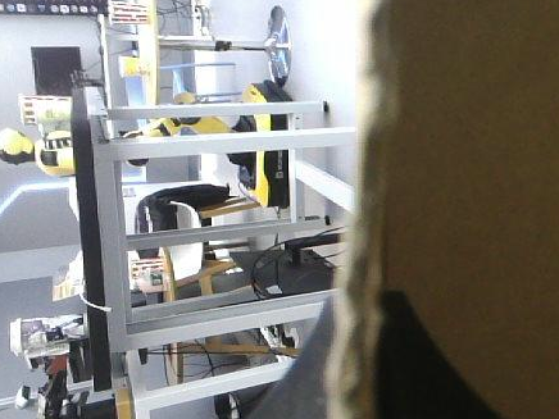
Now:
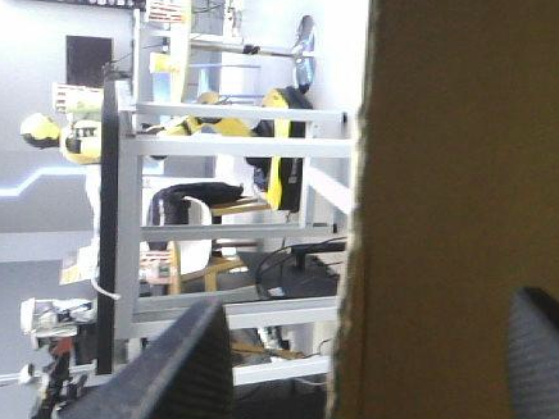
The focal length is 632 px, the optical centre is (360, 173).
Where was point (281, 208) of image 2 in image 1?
[270, 204]
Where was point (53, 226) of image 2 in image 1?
[37, 243]
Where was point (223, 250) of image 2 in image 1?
[216, 252]
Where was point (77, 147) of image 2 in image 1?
[53, 160]
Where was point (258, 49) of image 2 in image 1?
[230, 44]
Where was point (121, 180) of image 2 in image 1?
[99, 188]
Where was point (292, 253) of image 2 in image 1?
[287, 248]
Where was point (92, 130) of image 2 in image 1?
[66, 140]
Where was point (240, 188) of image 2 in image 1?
[226, 188]
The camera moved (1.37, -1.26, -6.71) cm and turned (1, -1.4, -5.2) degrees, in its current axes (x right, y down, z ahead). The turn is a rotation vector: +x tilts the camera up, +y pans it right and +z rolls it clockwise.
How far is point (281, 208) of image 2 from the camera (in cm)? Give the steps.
Same point in image 1: (270, 204)
Lens distortion: small
Corrected for the turn = (270, 204) rotated by (-1, 1.4, 5.2) degrees = (283, 207)
Parallax in x = 283 - 281 = 2 px, too small to triangulate
Depth ≈ 399.4 cm
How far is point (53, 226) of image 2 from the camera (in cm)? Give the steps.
Same point in image 1: (37, 243)
Lens distortion: small
Corrected for the turn = (37, 243) rotated by (-1, 1.4, 5.2) degrees = (50, 225)
Parallax in x = 50 - 53 = -3 px, too small to triangulate
Depth ≈ 540.8 cm
